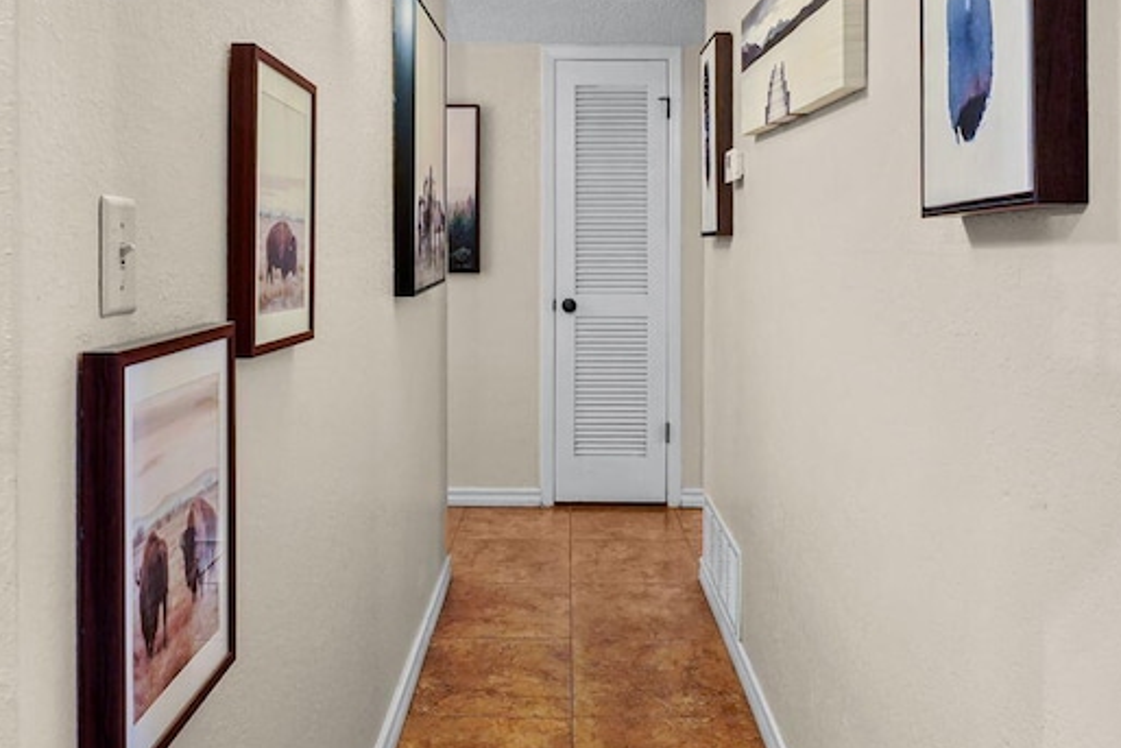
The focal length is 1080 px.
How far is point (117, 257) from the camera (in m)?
1.146
